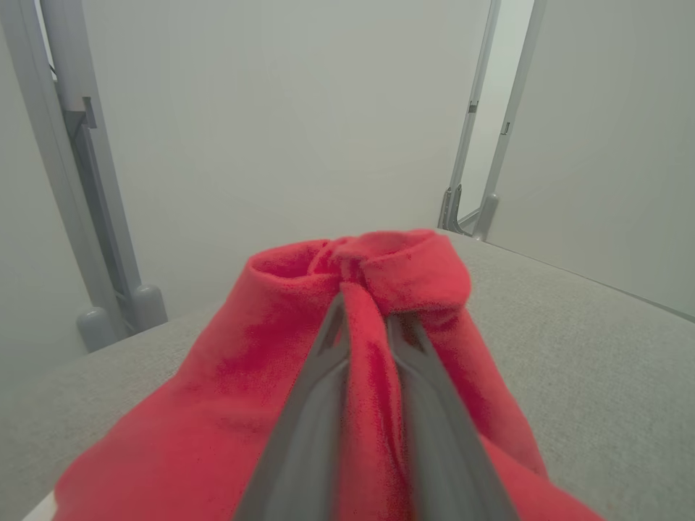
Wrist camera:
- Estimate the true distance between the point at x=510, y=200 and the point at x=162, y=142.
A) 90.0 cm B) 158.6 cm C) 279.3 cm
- A) 90.0 cm
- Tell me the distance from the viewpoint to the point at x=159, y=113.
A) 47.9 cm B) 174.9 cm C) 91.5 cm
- A) 47.9 cm
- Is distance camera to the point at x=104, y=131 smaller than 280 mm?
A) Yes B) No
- B) No
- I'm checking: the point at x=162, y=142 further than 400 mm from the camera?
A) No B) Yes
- B) Yes
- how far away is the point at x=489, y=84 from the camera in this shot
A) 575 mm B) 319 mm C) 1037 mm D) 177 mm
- C) 1037 mm
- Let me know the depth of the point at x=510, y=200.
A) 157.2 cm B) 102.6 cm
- B) 102.6 cm
